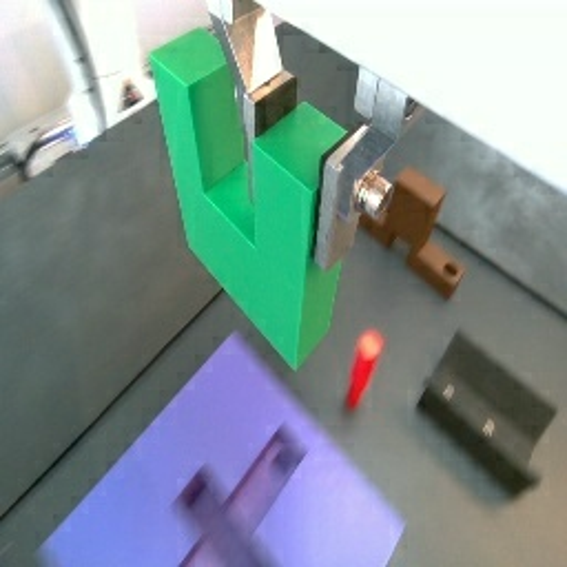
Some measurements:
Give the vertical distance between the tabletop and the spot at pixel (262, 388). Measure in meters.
0.054 metres.
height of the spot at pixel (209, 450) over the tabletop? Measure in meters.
0.054 metres.
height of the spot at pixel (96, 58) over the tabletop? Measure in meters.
0.165 metres.
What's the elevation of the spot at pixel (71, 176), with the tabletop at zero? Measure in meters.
0.151 metres.
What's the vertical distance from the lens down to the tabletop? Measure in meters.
0.402 metres.
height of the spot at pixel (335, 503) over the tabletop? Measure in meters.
0.055 metres.
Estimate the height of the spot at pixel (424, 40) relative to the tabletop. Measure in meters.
0.371 metres.
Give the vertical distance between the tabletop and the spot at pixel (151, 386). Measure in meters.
0.000 metres.
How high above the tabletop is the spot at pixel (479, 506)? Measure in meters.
0.000 metres.
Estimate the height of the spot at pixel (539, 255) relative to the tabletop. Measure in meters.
0.032 metres.
